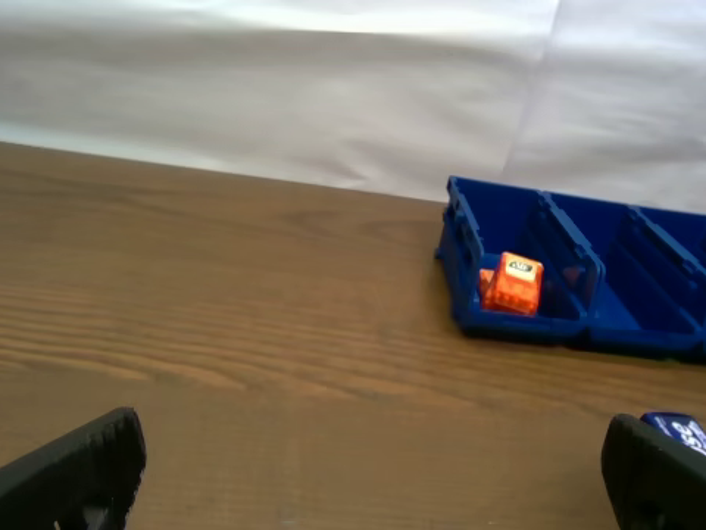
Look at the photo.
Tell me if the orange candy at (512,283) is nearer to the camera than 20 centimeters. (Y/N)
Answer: N
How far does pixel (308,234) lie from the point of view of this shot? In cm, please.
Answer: approximately 50.5 centimeters
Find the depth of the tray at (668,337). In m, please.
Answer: approximately 0.381 meters
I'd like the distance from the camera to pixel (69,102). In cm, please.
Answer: approximately 55.7 centimeters
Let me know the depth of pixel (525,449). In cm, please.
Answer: approximately 30.5 centimeters
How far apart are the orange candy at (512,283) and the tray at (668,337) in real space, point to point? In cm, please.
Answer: approximately 13.4 centimeters
